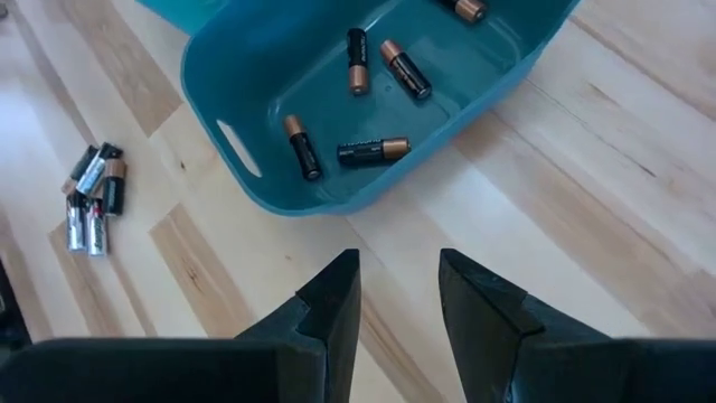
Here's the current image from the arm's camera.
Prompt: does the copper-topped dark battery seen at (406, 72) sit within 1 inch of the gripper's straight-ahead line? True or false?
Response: false

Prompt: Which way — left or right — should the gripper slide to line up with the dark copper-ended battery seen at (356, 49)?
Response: left

